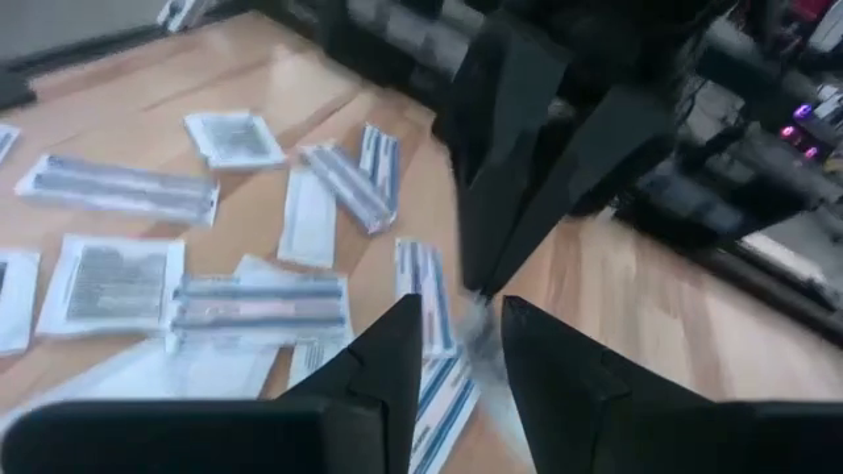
Moving right, would the small white packet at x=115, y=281 be retreating from the gripper? Answer in JSON.
Answer: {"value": false}
Judging by the photo, is the strip more to the left or more to the right than the small white packet? Answer in JSON.
Answer: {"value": "right"}
